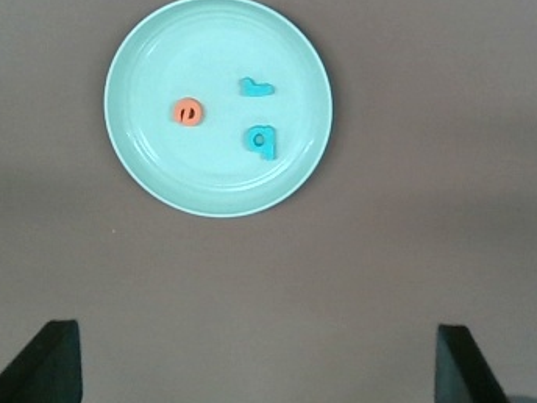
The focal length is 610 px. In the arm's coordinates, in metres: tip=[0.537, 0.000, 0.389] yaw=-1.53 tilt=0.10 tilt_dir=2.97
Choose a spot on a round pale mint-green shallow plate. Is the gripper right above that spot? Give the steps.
Round pale mint-green shallow plate: pixel (203, 44)
Where the gripper would land: (296, 92)
Gap right in the image ≈ -0.081 m
Gap up in the image ≈ 0.044 m
Image right, in the arm's axes = (cos(yaw), sin(yaw)) = (cos(-1.53), sin(-1.53)) = (0.041, -0.999)
Image up, in the arm's axes = (-sin(yaw), cos(yaw)) = (0.999, 0.041)
Move = gap right × image right + gap up × image up = -0.081 × (0.041, -0.999) + 0.044 × (0.999, 0.041) = (0.041, 0.083) m
New position = tip + move = (0.537, 0.000) + (0.041, 0.083) = (0.578, 0.083) m
Distance to move = √(0.041² + 0.083²) = 0.093 m
Lined up (within 0.02 m)? 0.093 ≥ 0.02, so no
